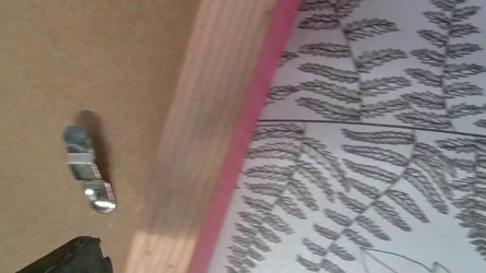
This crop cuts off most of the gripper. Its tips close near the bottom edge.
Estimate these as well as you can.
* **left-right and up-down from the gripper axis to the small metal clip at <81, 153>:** 0.057 m left / 0.008 m up
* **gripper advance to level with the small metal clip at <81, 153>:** 0.026 m
